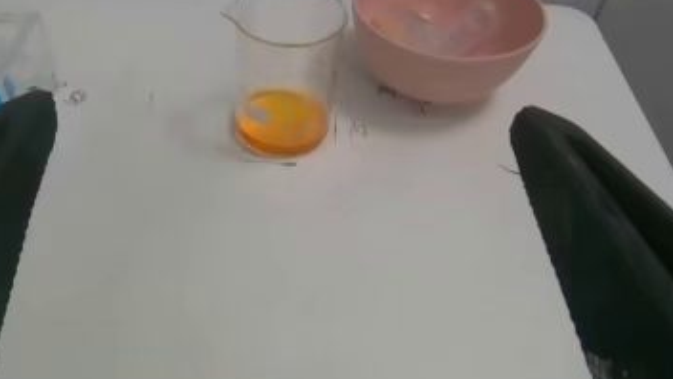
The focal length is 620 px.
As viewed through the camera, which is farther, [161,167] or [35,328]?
[161,167]

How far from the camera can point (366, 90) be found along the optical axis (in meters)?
0.532

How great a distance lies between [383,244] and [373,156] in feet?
0.268

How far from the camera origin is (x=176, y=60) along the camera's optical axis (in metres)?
0.535

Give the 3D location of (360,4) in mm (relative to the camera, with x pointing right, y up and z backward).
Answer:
(19, 152, -511)

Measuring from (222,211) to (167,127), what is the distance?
0.097 metres

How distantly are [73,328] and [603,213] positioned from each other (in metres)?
0.331

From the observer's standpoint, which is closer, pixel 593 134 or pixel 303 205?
pixel 303 205

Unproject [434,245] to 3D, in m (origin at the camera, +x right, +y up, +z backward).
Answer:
(0.063, -0.037, -0.433)

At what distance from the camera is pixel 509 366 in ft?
1.250

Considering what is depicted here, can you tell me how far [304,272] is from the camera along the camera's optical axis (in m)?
0.405

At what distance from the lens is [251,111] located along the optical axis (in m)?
0.443

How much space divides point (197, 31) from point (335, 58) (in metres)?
0.192

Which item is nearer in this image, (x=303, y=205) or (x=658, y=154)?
(x=303, y=205)

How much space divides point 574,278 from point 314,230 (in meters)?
0.324

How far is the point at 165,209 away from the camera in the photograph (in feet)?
1.388

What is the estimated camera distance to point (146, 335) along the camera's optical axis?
35.9 cm

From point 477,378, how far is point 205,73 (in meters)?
0.319

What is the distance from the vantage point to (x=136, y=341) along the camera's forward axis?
357mm

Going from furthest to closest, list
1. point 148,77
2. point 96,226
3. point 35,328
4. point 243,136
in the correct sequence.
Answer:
point 148,77, point 243,136, point 96,226, point 35,328

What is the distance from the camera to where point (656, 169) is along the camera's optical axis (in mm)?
507

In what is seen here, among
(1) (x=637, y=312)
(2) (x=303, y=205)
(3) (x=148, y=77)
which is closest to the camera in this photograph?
(1) (x=637, y=312)

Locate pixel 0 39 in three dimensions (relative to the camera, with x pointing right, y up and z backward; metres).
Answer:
(-0.267, 0.119, -0.452)
